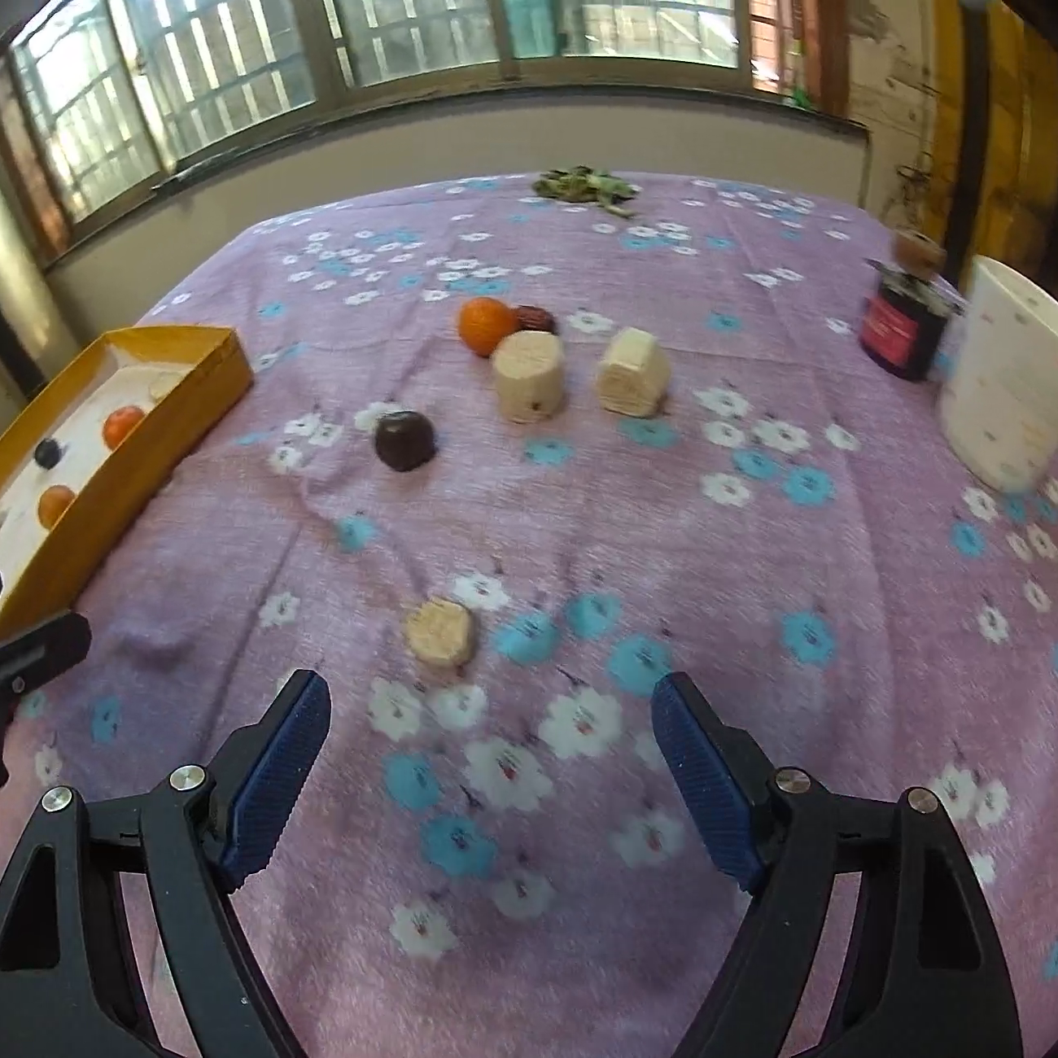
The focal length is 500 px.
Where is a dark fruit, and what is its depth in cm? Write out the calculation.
Location: (403, 440)
Endpoints: (372, 441), (437, 441)
Span in pixels = 437 - 372 = 65 px
Physical span ~ 2.9 cm
Distance from the camera = focal length * physical span / span in pixels = 500 * 2.9 / 65 = 22.3 cm
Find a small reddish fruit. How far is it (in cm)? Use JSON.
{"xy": [537, 320], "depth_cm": 26.0}
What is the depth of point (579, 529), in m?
0.190
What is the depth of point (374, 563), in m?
0.195
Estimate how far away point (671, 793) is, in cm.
13.1
